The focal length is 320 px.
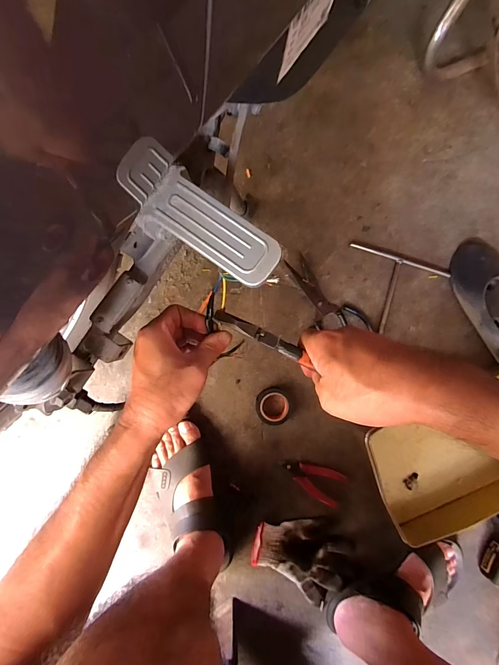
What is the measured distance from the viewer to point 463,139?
61.6cm

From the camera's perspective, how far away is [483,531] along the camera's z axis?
608 mm

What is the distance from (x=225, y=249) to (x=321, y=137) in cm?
49.3

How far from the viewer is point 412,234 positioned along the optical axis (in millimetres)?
600

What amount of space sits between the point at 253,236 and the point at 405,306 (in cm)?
46.8

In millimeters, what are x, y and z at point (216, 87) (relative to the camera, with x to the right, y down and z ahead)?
(-42, -308, 406)

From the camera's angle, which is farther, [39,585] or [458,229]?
[458,229]

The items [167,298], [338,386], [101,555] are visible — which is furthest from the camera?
[167,298]

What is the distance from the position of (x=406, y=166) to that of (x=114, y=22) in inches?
20.35

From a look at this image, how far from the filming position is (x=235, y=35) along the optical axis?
14.79 inches

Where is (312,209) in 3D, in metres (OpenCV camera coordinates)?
(0.113, -0.222, 0.585)

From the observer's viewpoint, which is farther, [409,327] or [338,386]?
[409,327]

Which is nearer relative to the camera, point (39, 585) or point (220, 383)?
point (39, 585)

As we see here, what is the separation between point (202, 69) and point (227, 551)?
0.697 m

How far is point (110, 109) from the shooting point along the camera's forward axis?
0.363 metres

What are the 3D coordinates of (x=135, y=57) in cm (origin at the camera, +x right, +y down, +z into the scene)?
(-12.4, -30.0, 35.3)

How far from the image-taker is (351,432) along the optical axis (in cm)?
57.0

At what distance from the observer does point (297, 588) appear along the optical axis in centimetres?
56.9

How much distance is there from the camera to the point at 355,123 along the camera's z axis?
0.606 metres

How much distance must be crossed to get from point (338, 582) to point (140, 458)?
51.0 centimetres

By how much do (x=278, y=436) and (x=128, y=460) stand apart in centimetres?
34.9

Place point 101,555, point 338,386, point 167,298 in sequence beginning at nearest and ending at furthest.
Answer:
point 338,386
point 101,555
point 167,298

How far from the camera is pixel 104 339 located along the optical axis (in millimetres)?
292
